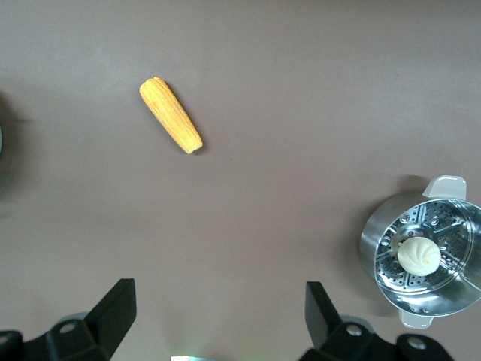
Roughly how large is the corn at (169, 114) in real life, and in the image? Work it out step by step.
Physical size ≈ 15.2 cm
Edges: (146, 80), (194, 149)
Apparent size = √((194 - 146)² + (149 - 80)²) = 84 px
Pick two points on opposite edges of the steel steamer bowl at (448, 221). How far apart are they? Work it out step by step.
Physical size ≈ 27.2 cm
Edges: (420, 193), (420, 328)
Apparent size = 328 - 193 = 135 px
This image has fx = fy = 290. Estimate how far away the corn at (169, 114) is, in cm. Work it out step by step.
Depth = focal length · physical size / apparent size = 290 · 15.2 / 84 = 52.5 cm
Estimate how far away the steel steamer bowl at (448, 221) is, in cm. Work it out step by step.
Depth = focal length · physical size / apparent size = 290 · 27.2 / 135 = 58.4 cm
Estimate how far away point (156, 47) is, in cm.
55.2
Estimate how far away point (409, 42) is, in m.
0.536
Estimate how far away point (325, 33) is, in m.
0.538
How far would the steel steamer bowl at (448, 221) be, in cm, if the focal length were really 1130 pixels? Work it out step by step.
Depth = focal length · physical size / apparent size = 1130 · 27.2 / 135 = 227.7 cm
